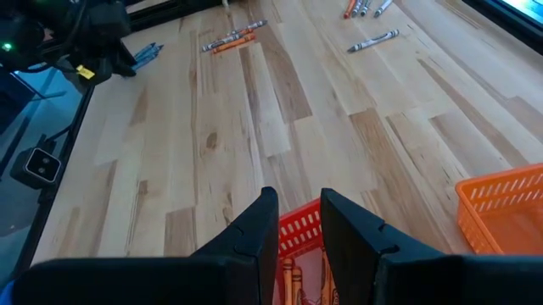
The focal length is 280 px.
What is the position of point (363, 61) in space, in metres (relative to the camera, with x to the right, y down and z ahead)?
(0.139, -0.146, 0.440)

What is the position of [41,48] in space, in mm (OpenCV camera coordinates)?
(-370, -163, 427)

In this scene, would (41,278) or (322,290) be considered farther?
(322,290)

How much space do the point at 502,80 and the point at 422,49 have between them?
0.385 ft

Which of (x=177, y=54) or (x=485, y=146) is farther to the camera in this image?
(x=177, y=54)

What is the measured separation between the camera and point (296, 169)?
0.347 m

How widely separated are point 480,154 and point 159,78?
53.8cm

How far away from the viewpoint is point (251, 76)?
1.566 ft

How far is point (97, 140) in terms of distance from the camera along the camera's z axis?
46.6 centimetres

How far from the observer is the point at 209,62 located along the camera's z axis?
532 millimetres

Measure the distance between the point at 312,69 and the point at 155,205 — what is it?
0.317 metres

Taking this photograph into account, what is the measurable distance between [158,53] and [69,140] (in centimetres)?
25.1

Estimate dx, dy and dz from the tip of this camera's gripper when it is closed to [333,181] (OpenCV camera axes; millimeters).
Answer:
(56, 16, 216)

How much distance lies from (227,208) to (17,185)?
38.4cm

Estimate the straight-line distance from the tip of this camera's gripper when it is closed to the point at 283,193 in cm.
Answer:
22.3

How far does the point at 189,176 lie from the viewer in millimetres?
376

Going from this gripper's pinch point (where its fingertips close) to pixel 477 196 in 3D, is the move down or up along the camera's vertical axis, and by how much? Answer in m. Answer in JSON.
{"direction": "down", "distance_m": 0.021}

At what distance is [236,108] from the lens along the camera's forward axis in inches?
17.20

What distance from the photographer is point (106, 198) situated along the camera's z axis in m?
0.385

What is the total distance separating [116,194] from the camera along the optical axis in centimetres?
38.5

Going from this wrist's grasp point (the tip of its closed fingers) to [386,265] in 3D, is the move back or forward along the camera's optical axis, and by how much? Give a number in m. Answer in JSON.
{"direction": "back", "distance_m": 0.054}

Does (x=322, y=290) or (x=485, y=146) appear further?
(x=485, y=146)

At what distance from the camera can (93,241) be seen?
347 millimetres

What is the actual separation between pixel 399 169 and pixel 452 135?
0.080 metres

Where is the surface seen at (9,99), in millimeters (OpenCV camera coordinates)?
(-2139, -422, 2171)

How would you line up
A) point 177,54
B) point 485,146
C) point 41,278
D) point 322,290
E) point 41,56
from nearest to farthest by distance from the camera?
point 41,278, point 322,290, point 485,146, point 41,56, point 177,54

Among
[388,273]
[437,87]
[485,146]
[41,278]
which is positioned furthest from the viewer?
[437,87]
